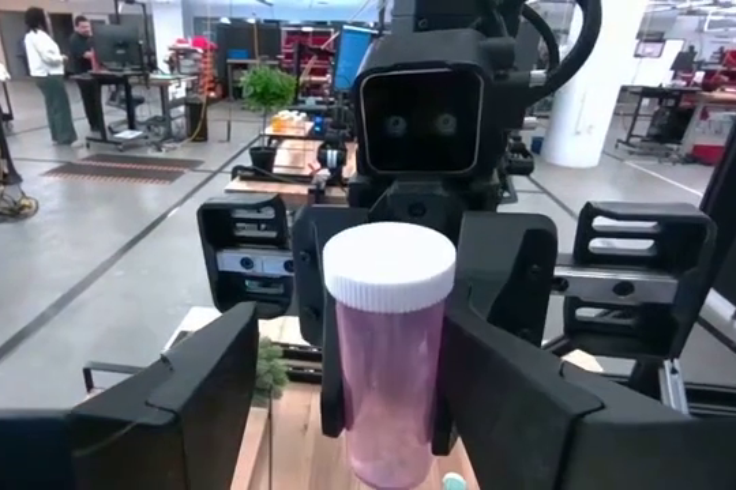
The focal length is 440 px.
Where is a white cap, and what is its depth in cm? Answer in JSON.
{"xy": [385, 285], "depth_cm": 9.0}
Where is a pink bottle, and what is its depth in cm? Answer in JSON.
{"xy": [382, 338], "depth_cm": 9.6}
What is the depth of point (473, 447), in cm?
8.7
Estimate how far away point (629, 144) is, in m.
5.68
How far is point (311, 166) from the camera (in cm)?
178.0
